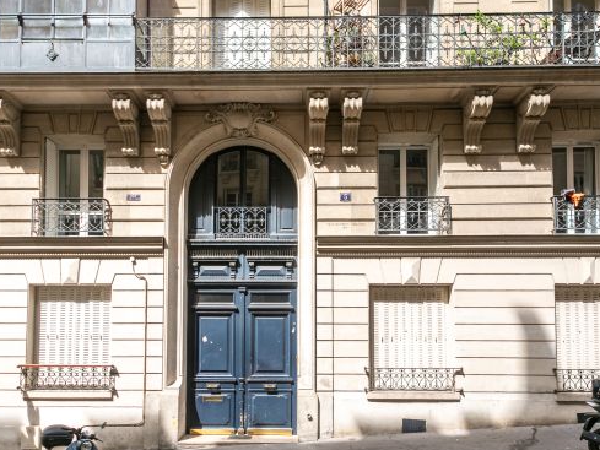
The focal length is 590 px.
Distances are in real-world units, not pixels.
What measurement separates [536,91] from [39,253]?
9.00 metres

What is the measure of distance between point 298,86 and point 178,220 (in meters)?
3.24

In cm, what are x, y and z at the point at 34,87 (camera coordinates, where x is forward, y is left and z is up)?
(992, 450, 233)

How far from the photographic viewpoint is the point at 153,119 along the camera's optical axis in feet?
34.1

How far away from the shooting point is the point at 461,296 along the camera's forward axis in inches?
415

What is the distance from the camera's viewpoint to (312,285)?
34.7ft

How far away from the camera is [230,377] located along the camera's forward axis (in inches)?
424

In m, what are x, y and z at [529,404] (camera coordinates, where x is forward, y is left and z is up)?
(10.30, -3.92, -3.07)

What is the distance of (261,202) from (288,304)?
6.54 feet

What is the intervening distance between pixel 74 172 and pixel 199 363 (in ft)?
14.2

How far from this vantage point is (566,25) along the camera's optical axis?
37.0 feet

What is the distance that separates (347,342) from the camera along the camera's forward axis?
34.3ft

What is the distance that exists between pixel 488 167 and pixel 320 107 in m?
3.21

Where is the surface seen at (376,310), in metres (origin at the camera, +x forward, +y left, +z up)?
(10.73, -1.36, -1.55)

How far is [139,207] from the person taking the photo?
10.6 m

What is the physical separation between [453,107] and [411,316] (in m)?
3.84

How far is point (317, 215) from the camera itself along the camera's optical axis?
1072cm

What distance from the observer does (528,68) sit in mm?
10051
